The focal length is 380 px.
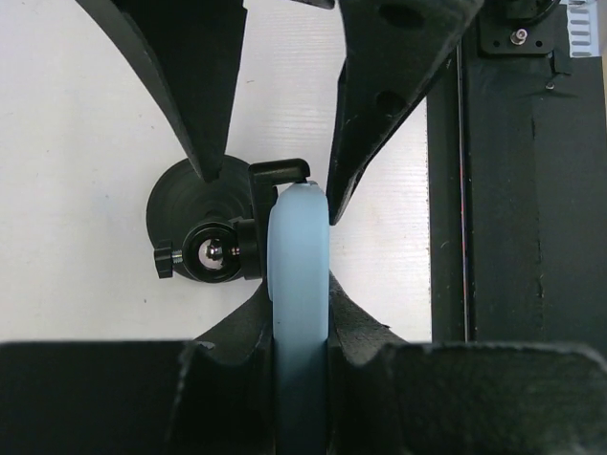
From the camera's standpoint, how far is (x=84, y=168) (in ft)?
1.16

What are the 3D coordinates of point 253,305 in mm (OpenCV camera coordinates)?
(-14, 21, 103)

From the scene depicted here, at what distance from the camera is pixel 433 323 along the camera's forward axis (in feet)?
1.12

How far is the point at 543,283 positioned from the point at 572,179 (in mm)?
102

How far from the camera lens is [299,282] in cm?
8.4

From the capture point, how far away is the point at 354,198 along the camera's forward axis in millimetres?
351

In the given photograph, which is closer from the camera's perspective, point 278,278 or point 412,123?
point 278,278

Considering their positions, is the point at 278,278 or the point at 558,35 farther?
the point at 558,35

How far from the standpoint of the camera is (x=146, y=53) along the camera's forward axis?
0.11m

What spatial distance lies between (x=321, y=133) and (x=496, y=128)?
0.545ft

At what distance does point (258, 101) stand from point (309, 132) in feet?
0.19

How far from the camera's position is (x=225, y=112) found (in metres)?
0.16

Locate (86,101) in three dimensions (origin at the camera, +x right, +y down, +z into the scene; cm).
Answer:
(-20.8, -12.1, 36.0)

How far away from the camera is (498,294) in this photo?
0.34 m

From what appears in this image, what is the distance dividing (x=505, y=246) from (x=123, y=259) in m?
0.35

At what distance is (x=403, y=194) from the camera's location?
35.1 cm

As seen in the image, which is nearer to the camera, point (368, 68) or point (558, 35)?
point (368, 68)
